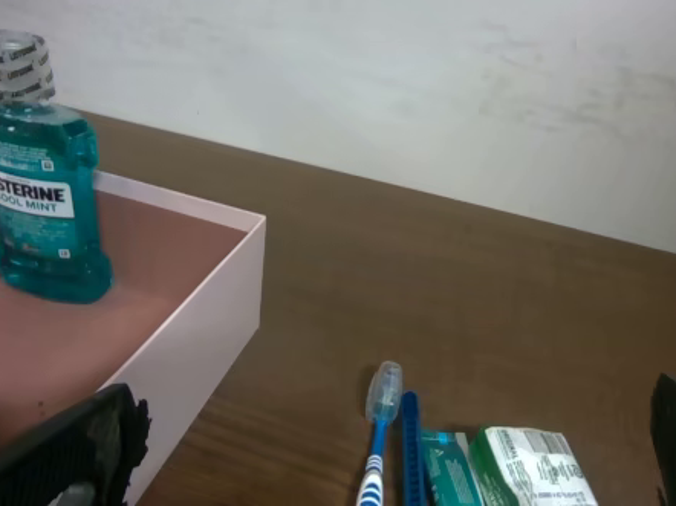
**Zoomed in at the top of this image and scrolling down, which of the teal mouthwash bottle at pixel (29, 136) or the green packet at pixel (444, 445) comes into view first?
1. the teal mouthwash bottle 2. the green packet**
1. the teal mouthwash bottle

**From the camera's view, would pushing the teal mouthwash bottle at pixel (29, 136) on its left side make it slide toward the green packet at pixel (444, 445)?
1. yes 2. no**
1. yes

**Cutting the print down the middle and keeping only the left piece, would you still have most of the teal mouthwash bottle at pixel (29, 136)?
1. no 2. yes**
2. yes

